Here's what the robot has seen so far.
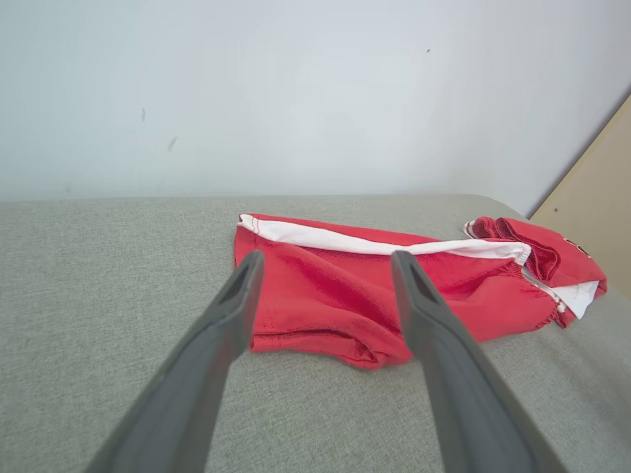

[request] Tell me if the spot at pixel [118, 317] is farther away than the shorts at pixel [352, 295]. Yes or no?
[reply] No
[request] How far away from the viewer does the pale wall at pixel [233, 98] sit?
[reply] About 40.6 centimetres
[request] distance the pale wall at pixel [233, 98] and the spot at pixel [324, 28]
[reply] About 14.3 centimetres
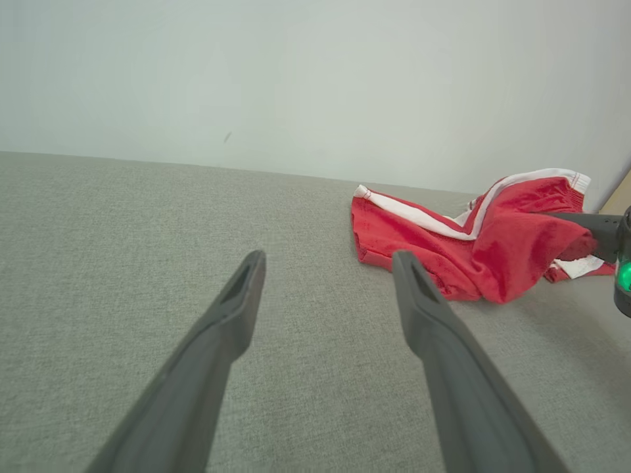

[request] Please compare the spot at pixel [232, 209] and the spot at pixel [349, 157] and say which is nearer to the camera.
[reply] The spot at pixel [232, 209]
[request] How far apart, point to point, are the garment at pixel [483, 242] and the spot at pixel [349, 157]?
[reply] About 36.8 centimetres
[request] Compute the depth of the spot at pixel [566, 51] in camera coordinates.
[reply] About 61.1 centimetres
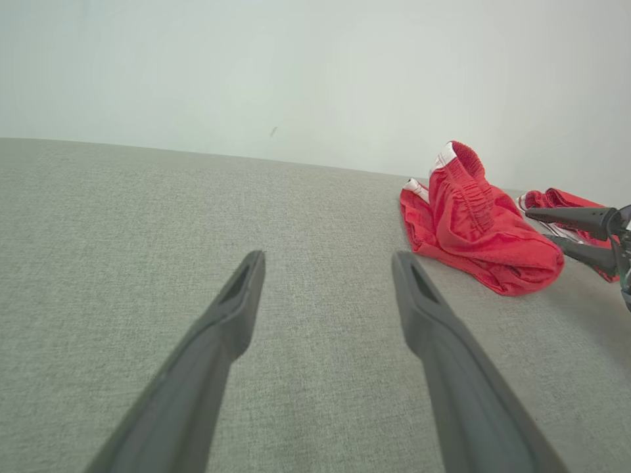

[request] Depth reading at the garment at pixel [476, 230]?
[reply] About 28.0 centimetres
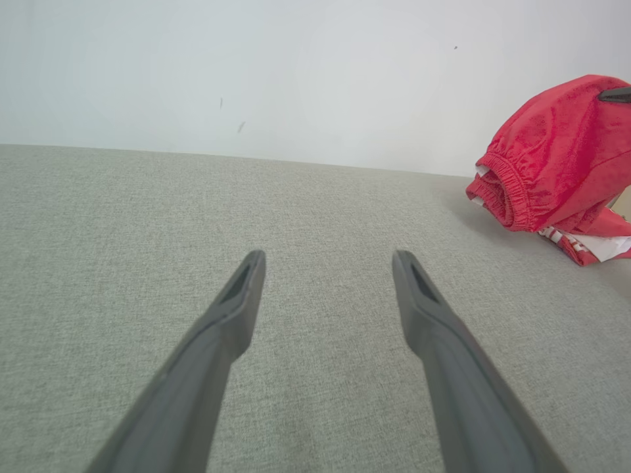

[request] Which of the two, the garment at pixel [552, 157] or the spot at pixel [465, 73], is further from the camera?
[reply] The spot at pixel [465, 73]
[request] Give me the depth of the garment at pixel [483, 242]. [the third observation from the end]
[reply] About 30.5 centimetres
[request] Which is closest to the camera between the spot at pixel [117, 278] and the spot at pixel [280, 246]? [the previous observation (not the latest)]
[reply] The spot at pixel [117, 278]
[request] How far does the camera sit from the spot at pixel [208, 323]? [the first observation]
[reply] About 7.6 centimetres
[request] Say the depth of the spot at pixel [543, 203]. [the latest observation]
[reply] About 31.5 centimetres
